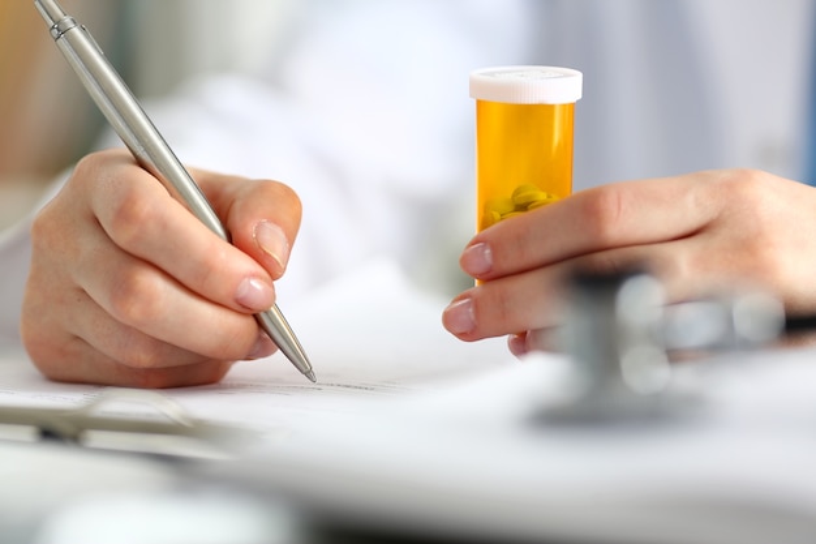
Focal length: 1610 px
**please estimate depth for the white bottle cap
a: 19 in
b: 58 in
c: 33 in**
a: 19 in

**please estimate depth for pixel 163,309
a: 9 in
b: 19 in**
b: 19 in

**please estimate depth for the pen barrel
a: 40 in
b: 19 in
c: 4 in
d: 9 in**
b: 19 in

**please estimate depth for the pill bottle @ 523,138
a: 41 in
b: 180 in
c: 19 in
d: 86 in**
c: 19 in

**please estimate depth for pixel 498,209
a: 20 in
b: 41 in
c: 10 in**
a: 20 in

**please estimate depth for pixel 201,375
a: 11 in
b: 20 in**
b: 20 in

